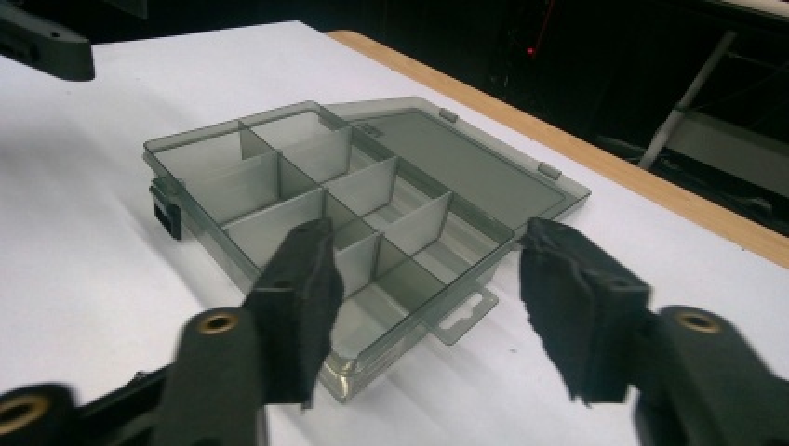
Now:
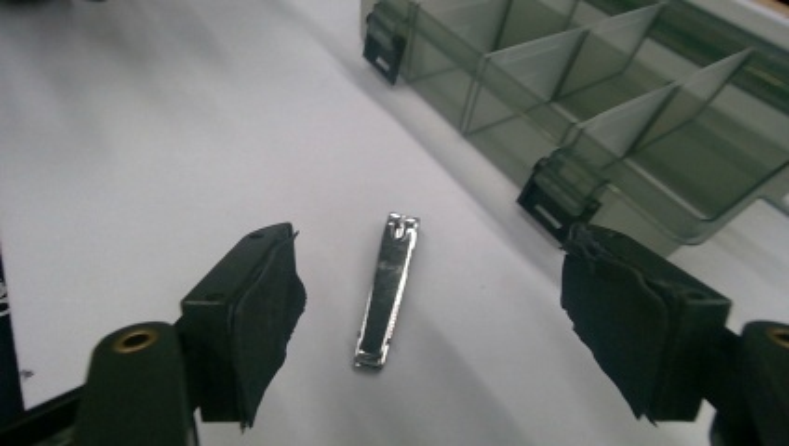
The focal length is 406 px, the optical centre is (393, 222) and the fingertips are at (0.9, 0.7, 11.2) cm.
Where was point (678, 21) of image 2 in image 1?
[409, 169]
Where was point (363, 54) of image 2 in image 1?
[155, 214]
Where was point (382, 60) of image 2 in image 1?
[165, 221]
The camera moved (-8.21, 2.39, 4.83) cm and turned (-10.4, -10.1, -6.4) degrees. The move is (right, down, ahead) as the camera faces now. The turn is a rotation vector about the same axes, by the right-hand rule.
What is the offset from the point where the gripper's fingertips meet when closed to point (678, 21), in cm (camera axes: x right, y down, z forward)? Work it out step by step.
Match in image 1: (409, 169)
Lens distortion: small
Without the rotation = (409, 169) rotated by (10.4, 10.1, 6.4) degrees = (495, 95)
Parallax in x = 495 - 678 = -183 px
Pixels from centre = 495 - 393 = 102 px
Depth = (focal length × move right - pixels from centre × move ahead) / parallax = (406 × (-8.21) - 102 × 4.83) / (-183) = (-3333.26 - 492.66) / (-183) = -3825.92 / (-183) = 20.9 cm
Right of the camera ≈ 14.8 cm
Down from the camera ≈ -10.5 cm
From the fingertips = (right, down, depth) - fingertips = (14.8, -10.5, 20.9) - (0.9, 0.7, 11.2) = (13.9, -11.2, 9.7) cm
Between the fingers? no
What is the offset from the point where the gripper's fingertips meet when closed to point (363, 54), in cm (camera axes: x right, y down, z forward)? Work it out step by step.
Match in image 1: (155, 214)
Lens distortion: small
Without the rotation = (155, 214) rotated by (10.4, 10.1, 6.4) degrees = (245, 121)
Parallax in x = 245 - 363 = -118 px
Pixels from centre = 245 - 393 = -148 px
Depth = (focal length × move right - pixels from centre × move ahead) / parallax = (406 × (-8.21) - (-148) × 4.83) / (-118) = (-3333.26 - (-714.84)) / (-118) = -2618.42 / (-118) = 22.2 cm
Right of the camera = (x - centre x) × depth / focal length = (363 - 393) × 22.2 / 406 = -1.6 cm
Down from the camera = (y - centre y) × depth / focal length = (54 - 222) × 22.2 / 406 = -9.2 cm
From the fingertips = (right, down, depth) - fingertips = (-1.6, -9.2, 22.2) - (0.9, 0.7, 11.2) = (-2.5, -9.9, 11.0) cm
Between the fingers? no
